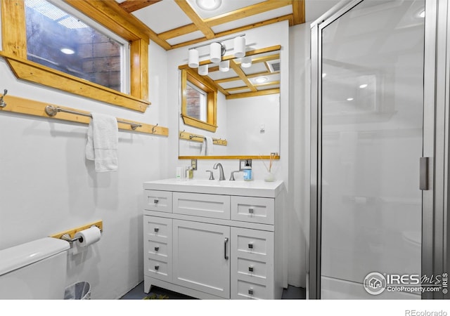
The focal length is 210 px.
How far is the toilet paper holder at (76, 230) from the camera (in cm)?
128.7
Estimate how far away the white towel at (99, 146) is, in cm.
137.3
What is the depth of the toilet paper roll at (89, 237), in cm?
131.6
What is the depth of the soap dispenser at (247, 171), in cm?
174.0
